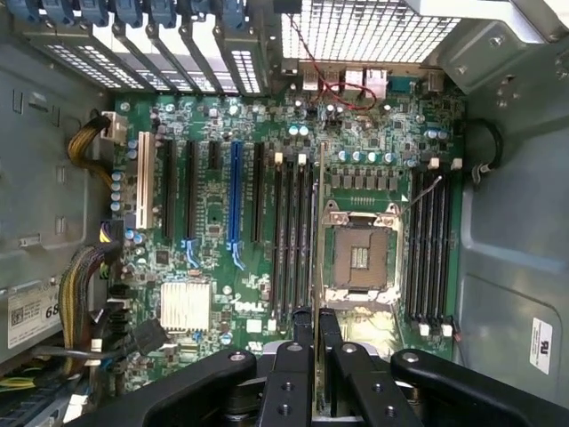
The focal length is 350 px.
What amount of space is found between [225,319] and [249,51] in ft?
0.75

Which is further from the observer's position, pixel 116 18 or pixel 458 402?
pixel 116 18

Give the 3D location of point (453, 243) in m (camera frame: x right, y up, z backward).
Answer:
(0.155, -0.024, -0.318)

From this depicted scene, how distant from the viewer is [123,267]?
322mm

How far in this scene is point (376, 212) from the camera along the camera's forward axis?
1.047 feet

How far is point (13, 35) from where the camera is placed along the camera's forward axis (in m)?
0.21

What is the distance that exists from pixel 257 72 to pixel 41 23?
0.14 metres

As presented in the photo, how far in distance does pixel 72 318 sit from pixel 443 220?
1.020ft

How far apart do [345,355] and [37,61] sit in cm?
26.8

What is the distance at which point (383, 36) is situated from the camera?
0.775 ft

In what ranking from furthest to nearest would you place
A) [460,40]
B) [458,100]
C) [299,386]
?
[458,100] > [460,40] > [299,386]

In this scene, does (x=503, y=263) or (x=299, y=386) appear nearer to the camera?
(x=299, y=386)

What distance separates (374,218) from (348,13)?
171mm

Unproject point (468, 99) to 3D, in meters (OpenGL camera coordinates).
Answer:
(0.165, 0.106, -0.310)

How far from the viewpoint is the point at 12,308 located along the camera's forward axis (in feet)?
0.73

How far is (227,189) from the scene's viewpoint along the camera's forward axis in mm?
321

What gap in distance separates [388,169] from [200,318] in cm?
21.9

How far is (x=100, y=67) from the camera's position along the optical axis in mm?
259

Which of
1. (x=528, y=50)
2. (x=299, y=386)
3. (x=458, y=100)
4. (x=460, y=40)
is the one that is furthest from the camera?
(x=458, y=100)

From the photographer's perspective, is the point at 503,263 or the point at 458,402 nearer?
the point at 458,402

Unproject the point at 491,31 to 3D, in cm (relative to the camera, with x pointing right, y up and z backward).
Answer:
(11.9, 10.7, -19.8)

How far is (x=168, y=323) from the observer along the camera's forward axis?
0.32m

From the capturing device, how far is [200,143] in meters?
0.32
